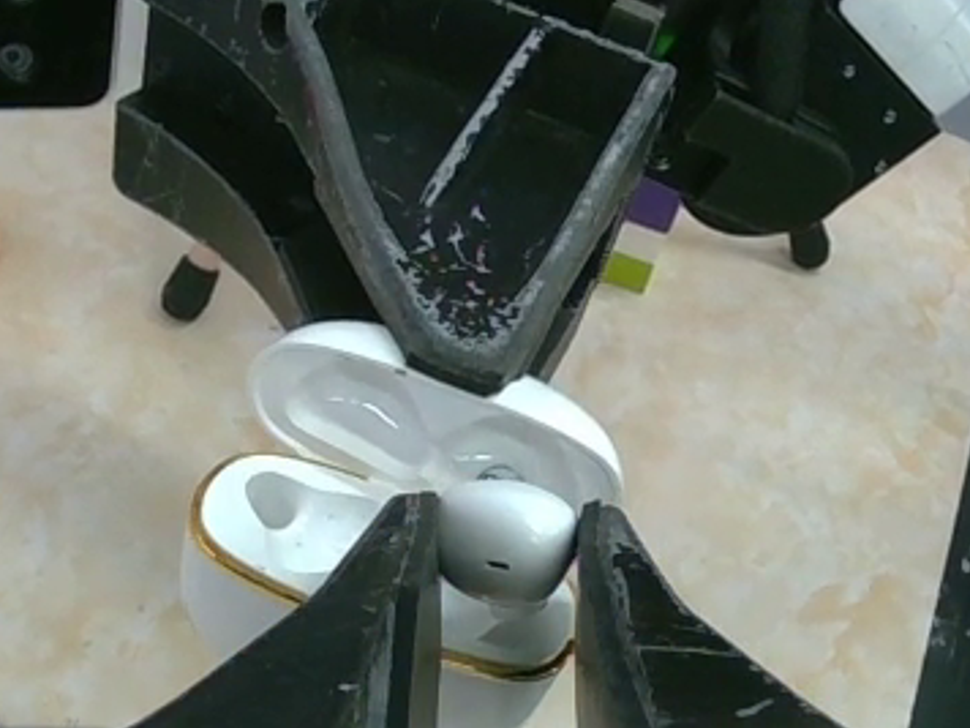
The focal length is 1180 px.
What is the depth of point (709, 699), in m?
0.085
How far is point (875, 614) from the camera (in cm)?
47.8
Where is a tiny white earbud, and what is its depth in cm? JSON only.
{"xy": [510, 527], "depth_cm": 13.8}
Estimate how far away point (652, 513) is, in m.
0.490
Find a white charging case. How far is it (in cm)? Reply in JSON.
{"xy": [390, 432], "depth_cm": 15.8}
